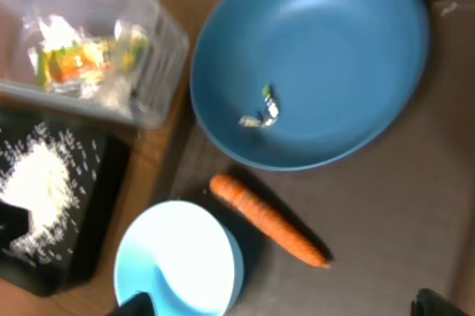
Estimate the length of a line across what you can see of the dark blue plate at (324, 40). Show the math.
Real size ≈ 19.7 cm
Edges: (191, 76), (419, 76)
Apparent size = 419 - 191 = 228 px
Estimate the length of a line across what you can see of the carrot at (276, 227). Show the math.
Real size ≈ 12.8 cm
Edges: (214, 178), (327, 267)
Apparent size = √((327 - 214)² + (267 - 178)²) = 144 px
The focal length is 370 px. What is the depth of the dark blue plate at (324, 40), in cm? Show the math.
Depth = focal length × real size / apparent size = 370 × 19.7 / 228 = 32.0 cm
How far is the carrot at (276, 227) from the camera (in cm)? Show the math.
Depth = focal length × real size / apparent size = 370 × 12.8 / 144 = 32.9 cm
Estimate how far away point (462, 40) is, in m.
0.311
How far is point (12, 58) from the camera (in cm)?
50.8
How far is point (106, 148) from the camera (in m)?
0.380
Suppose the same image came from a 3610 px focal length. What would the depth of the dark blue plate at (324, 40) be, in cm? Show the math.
Depth = focal length × real size / apparent size = 3610 × 19.7 / 228 = 311.9 cm
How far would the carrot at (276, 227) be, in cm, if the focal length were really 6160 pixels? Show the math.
Depth = focal length × real size / apparent size = 6160 × 12.8 / 144 = 547.6 cm
